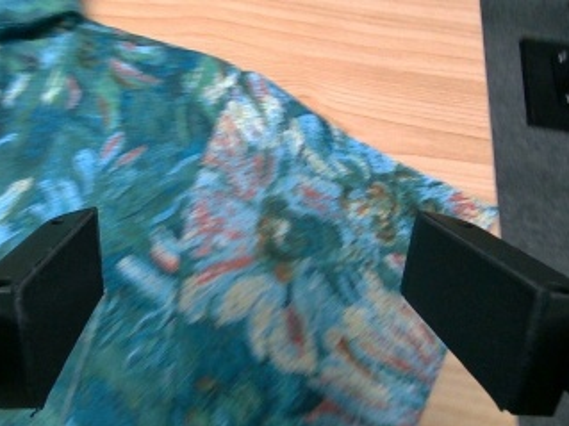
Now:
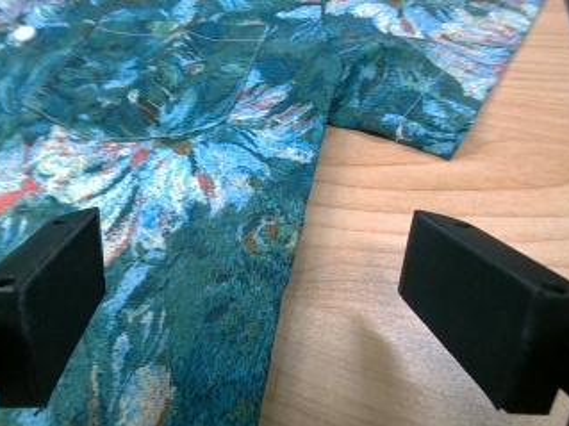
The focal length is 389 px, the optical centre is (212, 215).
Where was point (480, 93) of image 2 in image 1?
out of view
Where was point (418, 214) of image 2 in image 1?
on the gripper
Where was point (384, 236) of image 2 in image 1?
out of view
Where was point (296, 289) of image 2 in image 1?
out of view
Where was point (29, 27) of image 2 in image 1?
out of view
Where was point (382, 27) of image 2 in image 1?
[260, 330]
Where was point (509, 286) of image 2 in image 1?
on the gripper
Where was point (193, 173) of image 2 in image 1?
out of view
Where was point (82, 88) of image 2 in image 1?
out of view
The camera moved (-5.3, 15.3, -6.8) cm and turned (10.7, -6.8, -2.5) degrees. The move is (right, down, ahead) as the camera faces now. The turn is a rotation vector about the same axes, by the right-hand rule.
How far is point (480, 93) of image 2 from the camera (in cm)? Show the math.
Match in image 1: out of view, so can't triangulate
Depth by eye ≈ 15.7 cm
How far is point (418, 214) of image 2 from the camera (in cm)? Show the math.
Match in image 1: it moves with the camera, so can't triangulate
Depth by eye ≈ 8.8 cm
